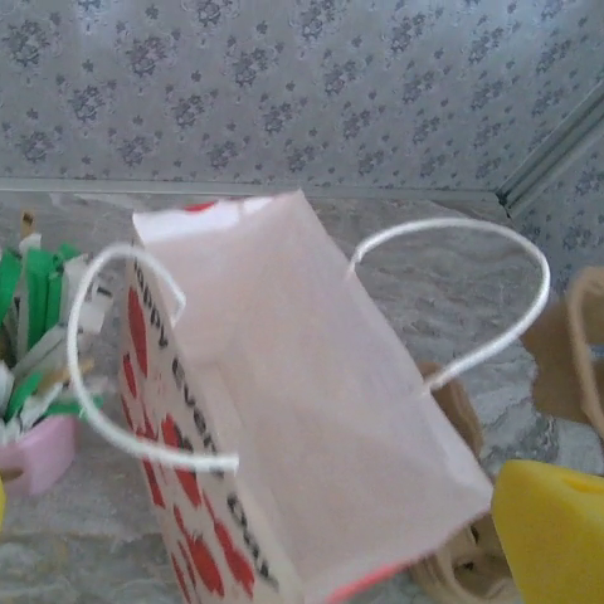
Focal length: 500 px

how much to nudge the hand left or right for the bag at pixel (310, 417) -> 0.049 m right
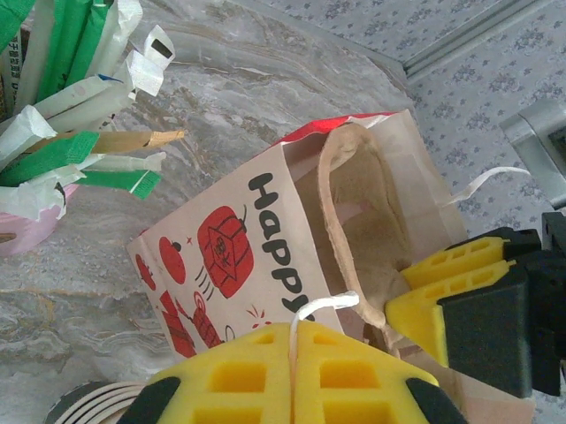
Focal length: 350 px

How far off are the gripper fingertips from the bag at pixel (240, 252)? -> 0.100 m
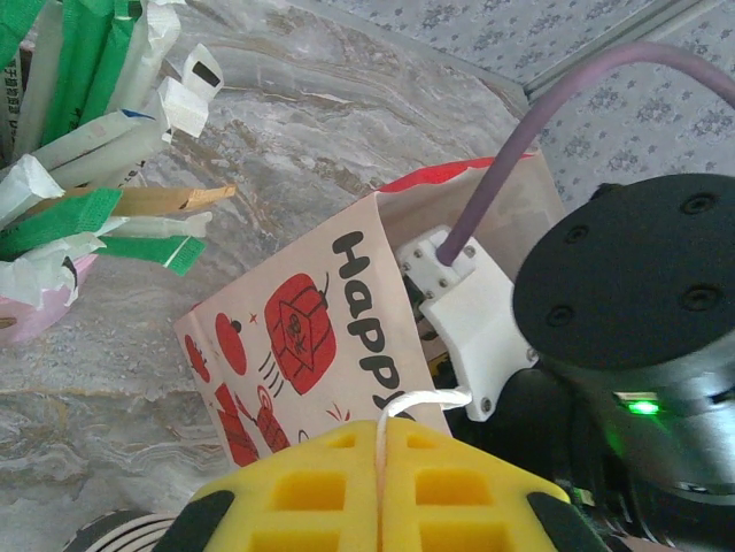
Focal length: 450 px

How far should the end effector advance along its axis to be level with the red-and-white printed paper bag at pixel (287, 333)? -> 0.101 m
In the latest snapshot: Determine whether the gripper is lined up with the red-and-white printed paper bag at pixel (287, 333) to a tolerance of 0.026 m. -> nope
